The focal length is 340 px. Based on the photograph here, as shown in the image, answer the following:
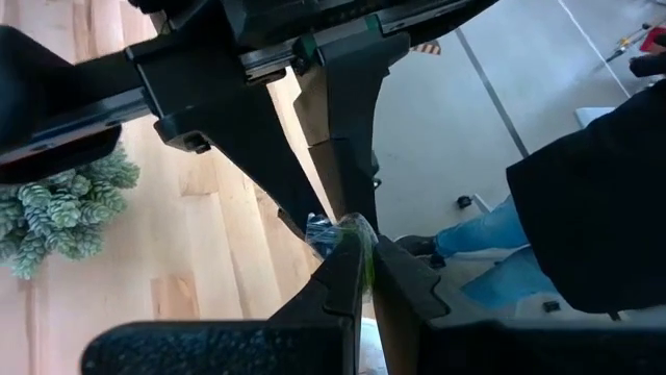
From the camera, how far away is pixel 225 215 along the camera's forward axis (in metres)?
0.419

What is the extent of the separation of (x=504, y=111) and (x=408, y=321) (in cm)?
238.2

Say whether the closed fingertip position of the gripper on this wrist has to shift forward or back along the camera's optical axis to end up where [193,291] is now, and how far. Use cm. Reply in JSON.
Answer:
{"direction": "forward", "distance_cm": 26.0}

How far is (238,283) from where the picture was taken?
38.9 cm

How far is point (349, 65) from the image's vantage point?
9.8 centimetres

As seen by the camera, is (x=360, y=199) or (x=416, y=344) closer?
(x=416, y=344)

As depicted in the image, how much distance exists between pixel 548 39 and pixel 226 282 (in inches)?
133.40

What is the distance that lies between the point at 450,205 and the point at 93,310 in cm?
150.7

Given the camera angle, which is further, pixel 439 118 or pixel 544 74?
pixel 544 74

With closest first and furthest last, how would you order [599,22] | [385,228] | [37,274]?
[37,274] < [385,228] < [599,22]

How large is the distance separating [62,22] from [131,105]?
1.717ft

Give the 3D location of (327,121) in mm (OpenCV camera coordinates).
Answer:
(-3, -21, 104)

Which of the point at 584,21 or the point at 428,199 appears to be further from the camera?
the point at 584,21

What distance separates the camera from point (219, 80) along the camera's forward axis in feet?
0.288

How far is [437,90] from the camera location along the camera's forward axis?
2.028 metres

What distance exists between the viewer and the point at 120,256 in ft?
1.180

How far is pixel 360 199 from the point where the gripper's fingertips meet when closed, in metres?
0.017

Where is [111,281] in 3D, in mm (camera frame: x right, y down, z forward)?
(-233, 95, 347)

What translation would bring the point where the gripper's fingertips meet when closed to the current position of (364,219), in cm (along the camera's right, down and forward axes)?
(0.0, -0.9, 0.3)

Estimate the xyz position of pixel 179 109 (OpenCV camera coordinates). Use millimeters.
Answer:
(-39, -20, 84)

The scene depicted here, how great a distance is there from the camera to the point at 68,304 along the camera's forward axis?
32.7 cm

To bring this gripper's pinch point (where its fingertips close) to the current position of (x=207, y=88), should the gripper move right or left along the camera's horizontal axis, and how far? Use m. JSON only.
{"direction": "left", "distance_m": 0.043}

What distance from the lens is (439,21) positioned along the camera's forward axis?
146mm

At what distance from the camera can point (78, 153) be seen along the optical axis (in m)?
0.118

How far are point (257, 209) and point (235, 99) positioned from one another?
361 millimetres

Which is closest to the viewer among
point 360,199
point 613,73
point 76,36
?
point 360,199

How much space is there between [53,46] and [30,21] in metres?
0.047
